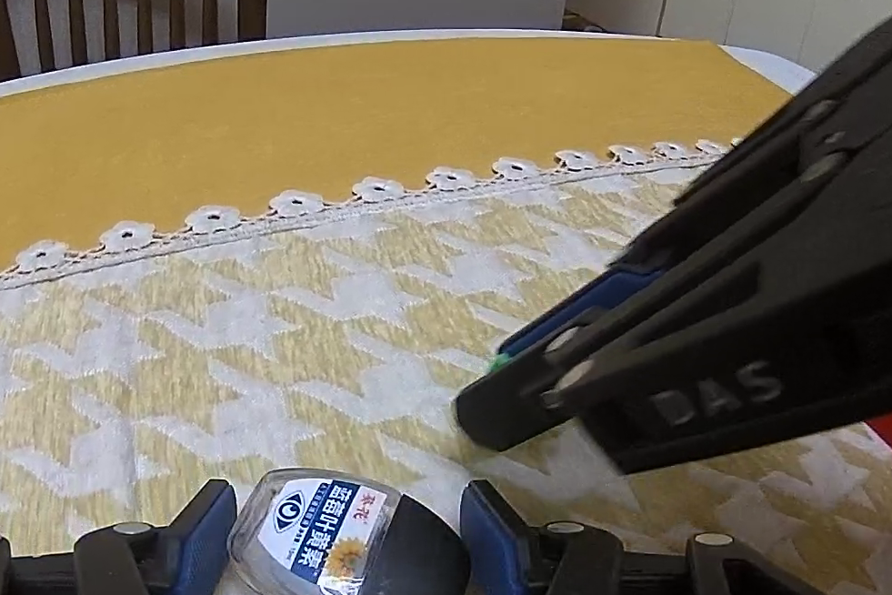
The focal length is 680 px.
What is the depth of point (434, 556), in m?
0.144
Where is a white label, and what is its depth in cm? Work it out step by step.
Location: (316, 529)
Opposite edges: (265, 514), (367, 551)
Size in pixels = sqrt((367 - 265)^2 + (551 - 514)^2) = 109 px
True size ≈ 2.4 cm
Depth = focal length * true size / size in pixels = 680 * 2.4 / 109 = 15.0 cm
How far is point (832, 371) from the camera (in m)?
0.063
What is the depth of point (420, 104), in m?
0.349
